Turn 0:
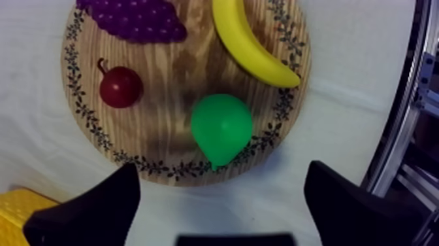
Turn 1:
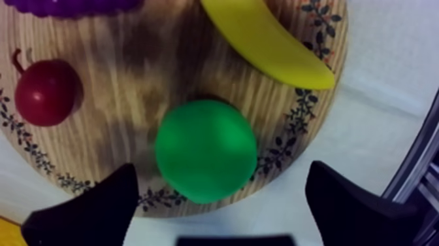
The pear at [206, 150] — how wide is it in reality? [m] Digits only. 0.067
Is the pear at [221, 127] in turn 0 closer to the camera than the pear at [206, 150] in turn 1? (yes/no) No
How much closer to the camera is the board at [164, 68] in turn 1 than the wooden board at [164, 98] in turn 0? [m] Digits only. 0.135
